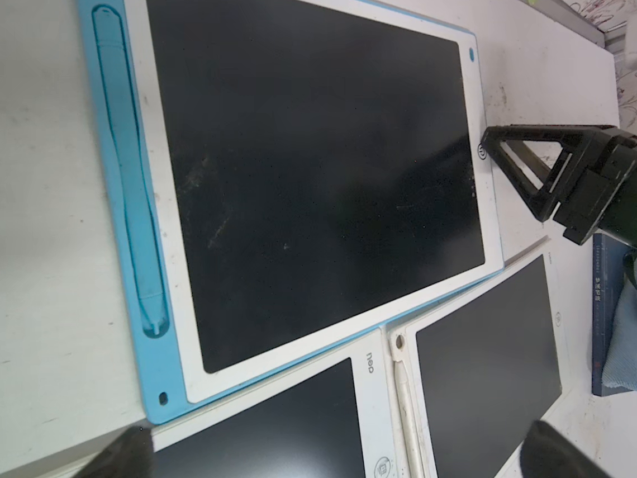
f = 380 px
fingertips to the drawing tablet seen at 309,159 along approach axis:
138 mm.
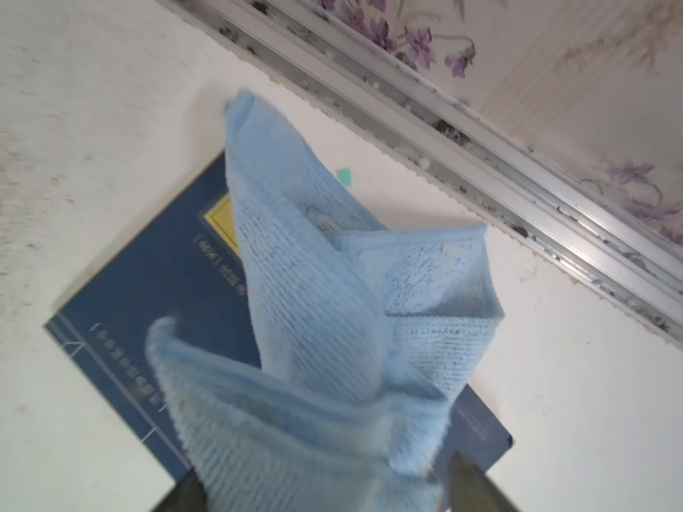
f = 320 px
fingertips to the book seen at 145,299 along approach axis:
71 mm.
